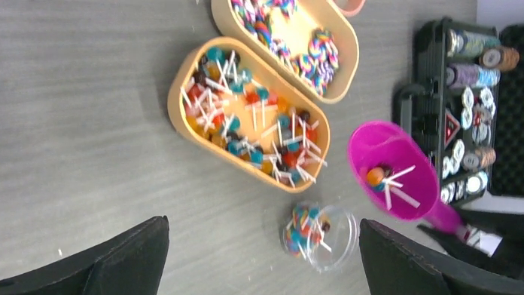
Q1. Give me the range from the camera to the tan tray located at (318, 14).
A1. Close to 392 millimeters.

Q2. how wide would u say the magenta scoop is
A2. Something like 58 millimeters.

Q3. From where this photo was taken, how far away is the magenta scoop?
A3. Somewhere near 274 millimeters.

